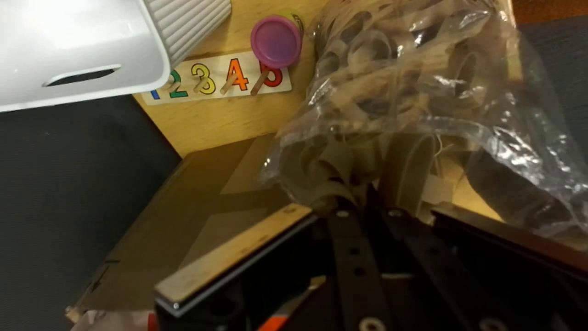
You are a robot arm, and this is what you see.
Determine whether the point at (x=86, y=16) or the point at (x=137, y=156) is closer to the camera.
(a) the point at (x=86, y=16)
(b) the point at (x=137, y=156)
(a)
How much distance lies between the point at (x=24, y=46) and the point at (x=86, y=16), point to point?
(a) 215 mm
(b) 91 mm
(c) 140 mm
(b)
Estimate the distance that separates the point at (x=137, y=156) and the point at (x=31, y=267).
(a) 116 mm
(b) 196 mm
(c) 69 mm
(b)
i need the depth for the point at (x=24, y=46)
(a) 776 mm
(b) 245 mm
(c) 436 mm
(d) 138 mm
(c)
